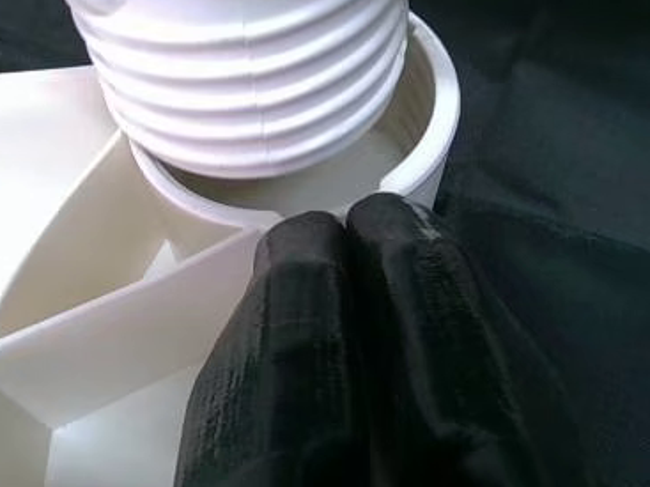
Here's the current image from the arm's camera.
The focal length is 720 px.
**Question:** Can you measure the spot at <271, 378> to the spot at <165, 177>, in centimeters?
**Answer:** about 6 centimeters

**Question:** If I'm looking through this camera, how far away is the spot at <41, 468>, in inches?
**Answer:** about 6 inches

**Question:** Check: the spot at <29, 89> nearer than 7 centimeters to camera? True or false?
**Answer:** false

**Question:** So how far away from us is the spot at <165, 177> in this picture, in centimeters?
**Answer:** about 12 centimeters

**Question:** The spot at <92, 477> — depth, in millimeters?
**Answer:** about 145 millimeters

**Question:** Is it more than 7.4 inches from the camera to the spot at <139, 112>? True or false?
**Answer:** false

